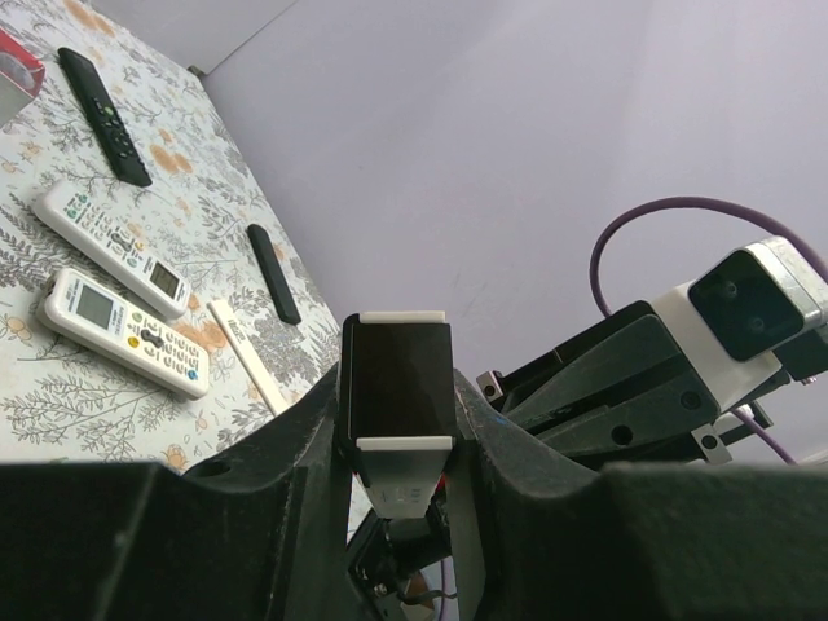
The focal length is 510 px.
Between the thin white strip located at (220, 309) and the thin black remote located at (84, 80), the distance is 26.2 cm.
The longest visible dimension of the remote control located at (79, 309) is 12.9 cm.
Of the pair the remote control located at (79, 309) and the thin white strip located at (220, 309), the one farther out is the thin white strip.
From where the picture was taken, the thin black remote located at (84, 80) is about 49.7 cm away.
